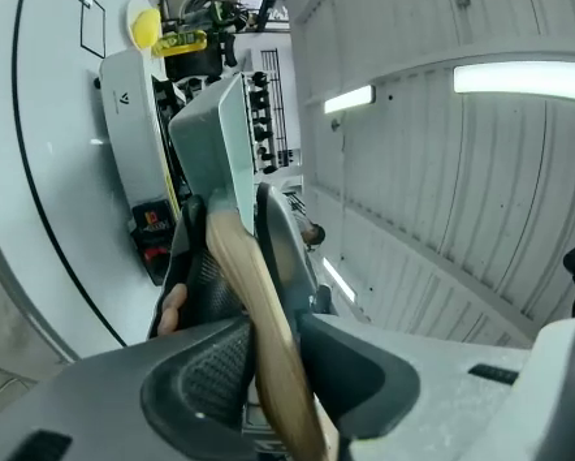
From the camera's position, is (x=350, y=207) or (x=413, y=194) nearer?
(x=413, y=194)

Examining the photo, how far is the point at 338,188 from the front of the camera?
3.539 m

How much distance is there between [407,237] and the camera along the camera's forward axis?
2.160 m

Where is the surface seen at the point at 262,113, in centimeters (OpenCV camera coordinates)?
(-41.6, -200.9, 304.4)

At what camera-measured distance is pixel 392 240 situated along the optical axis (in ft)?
7.472

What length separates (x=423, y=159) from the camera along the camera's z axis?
5.684ft

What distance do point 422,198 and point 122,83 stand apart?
2.392 meters

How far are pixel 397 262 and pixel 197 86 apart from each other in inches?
154.89

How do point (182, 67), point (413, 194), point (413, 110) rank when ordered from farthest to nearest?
point (413, 194), point (413, 110), point (182, 67)

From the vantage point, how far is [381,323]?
9.811 ft

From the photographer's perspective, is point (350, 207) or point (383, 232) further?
point (350, 207)

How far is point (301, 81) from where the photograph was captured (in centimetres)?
338.2

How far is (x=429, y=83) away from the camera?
133.5 cm

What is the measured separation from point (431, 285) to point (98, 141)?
2697 millimetres

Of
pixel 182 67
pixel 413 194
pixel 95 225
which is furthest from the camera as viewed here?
pixel 413 194

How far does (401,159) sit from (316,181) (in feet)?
8.045

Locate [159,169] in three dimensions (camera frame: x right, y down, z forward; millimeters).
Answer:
(-152, -72, 200)

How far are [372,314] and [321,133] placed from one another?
350.0 cm

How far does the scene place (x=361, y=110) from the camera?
2.373m

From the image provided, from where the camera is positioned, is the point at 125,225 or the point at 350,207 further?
the point at 350,207

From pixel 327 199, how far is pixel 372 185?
4.151 feet

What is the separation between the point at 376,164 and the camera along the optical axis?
2447 mm

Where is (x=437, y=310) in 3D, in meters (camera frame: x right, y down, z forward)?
(1.720, 0.921, 1.893)
